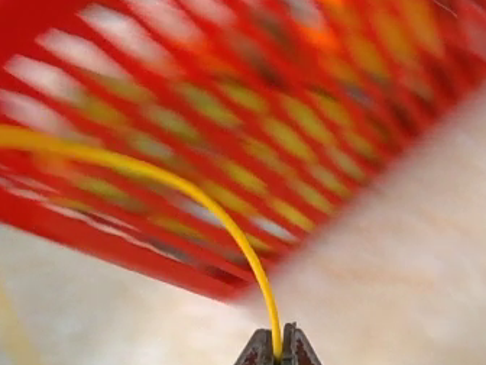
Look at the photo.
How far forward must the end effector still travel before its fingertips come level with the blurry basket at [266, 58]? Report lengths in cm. about 15.7 cm
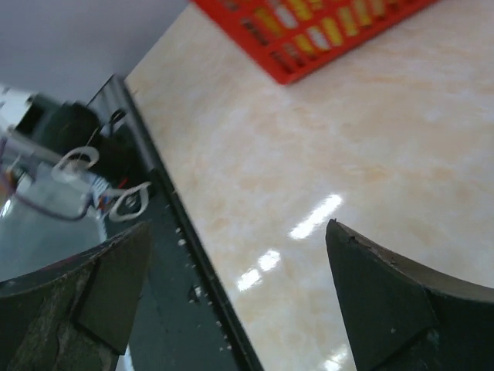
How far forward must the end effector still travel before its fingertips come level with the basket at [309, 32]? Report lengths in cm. about 22.0 cm
